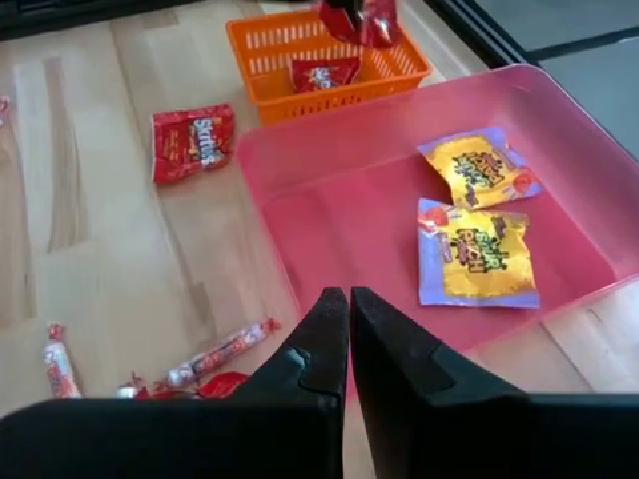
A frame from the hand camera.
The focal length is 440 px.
Operator: Picture a shutter sliding up over the image from the bottom. Which gets covered first: the red packet at pixel (192, 132) or the yellow packet at pixel (475, 273)?
Robot: The yellow packet.
Operator: Suppose the picture is mirrored left-to-right. Is the red packet at pixel (192, 132) then to the left or right of the yellow packet at pixel (475, 273)?
Robot: Right.
Operator: In the horizontal range covered by the red packet at pixel (192, 132) and the yellow packet at pixel (475, 273), is the red packet at pixel (192, 132) at the right or left end?
Robot: Left.
